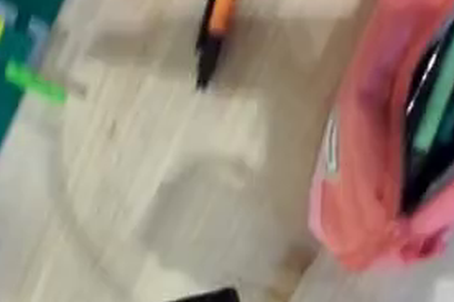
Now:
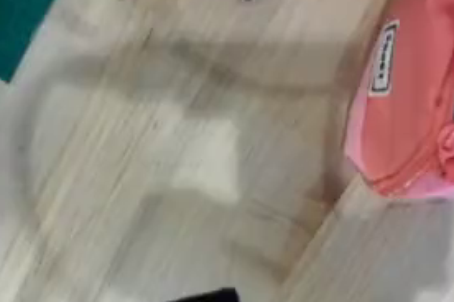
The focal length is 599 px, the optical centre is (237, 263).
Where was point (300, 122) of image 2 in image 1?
[264, 198]
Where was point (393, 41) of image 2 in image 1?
[337, 135]
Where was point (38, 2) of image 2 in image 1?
[5, 105]
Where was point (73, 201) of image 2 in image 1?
[54, 286]
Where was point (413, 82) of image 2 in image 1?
[358, 174]
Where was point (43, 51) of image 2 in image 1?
[14, 150]
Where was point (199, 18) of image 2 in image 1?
[159, 108]
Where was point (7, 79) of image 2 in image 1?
out of view
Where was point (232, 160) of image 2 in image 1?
[202, 238]
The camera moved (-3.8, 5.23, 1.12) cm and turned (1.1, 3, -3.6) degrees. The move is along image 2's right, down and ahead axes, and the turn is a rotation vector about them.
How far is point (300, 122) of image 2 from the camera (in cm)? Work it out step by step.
Same point in image 1: (264, 198)
Lens distortion: small
With the camera's turn undone = (264, 198) rotated by (-1.1, -3, 3.6) degrees = (236, 211)
Disparity in y = 211 - 122 = 89 px
Pixels from centre = 211 - 263 = -52 px
Depth = (focal length * move down - pixels from centre * move ahead) / disparity = (599 * 5.23 - (-52) * 1.12) / 89 = (3132.77 - (-58.24)) / 89 = 3191.01 / 89 = 35.9 cm
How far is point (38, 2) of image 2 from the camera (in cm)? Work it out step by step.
Same point in image 1: (5, 105)
Lens distortion: small
With the camera's turn undone = (5, 105) rotated by (-1.1, -3, 3.6) degrees = (-20, 99)
Disparity in y = 99 - 2 = 97 px
Pixels from centre = 99 - 263 = -164 px
Depth = (focal length * move down - pixels from centre * move ahead) / disparity = (599 * 5.23 - (-164) * 1.12) / 97 = (3132.77 - (-183.68)) / 97 = 3316.45 / 97 = 34.2 cm
